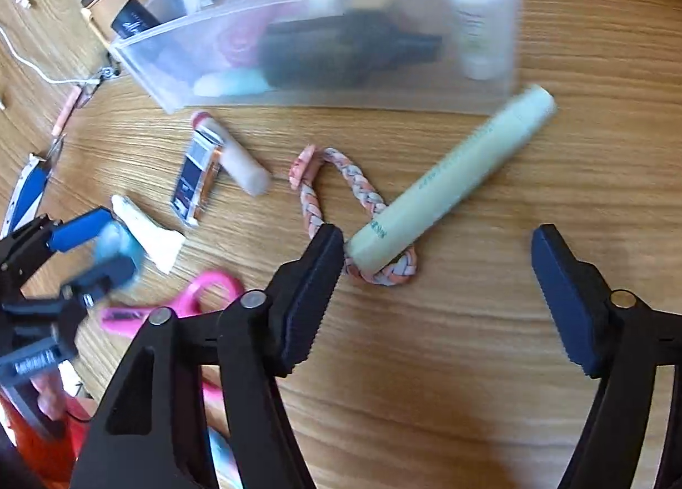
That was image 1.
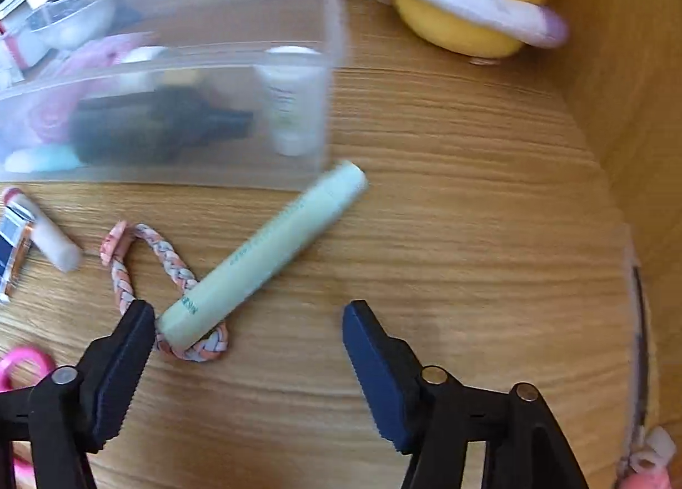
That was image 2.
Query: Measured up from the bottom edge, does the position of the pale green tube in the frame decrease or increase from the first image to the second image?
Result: Decrease
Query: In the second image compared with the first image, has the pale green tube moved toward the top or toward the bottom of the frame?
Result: Toward the bottom
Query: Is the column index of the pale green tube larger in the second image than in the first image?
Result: No
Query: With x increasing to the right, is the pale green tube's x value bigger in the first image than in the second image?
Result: Yes
